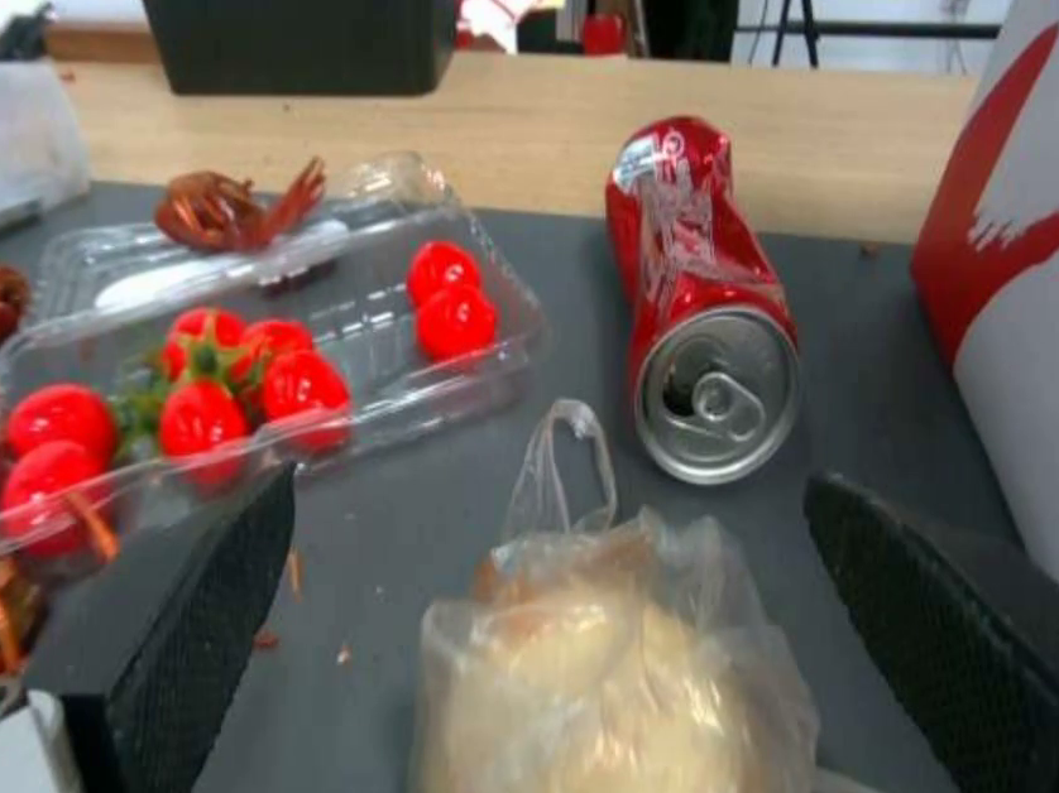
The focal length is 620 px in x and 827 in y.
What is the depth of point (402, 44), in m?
0.457
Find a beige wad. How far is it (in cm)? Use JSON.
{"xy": [614, 745], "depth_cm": 11.0}
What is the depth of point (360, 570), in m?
0.207
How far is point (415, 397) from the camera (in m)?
0.221
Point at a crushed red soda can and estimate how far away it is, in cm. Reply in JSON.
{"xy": [703, 302], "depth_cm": 19.3}
